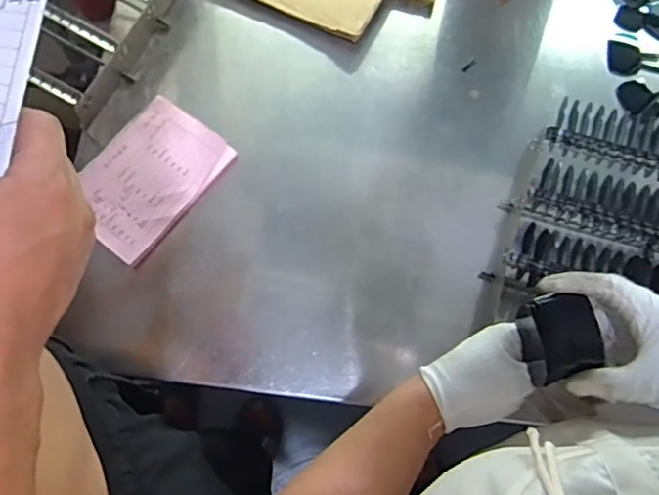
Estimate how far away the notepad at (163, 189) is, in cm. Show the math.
Endpoints: (202, 123), (96, 239)
True span ≈ 17.9 cm
Span in pixels = sqrt((202 - 96)^2 + (239 - 123)^2) = 157 px
Focal length ≈ 590 px
Distance from the camera = focal length * true span / span in pixels = 590 * 17.9 / 157 = 67.3 cm
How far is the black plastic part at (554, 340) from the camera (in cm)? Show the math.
Endpoints: (541, 295), (570, 376)
True span ≈ 6.2 cm
Span in pixels = sqrt((570 - 541)^2 + (376 - 295)^2) = 86 px
Distance from the camera = focal length * true span / span in pixels = 590 * 6.2 / 86 = 42.5 cm
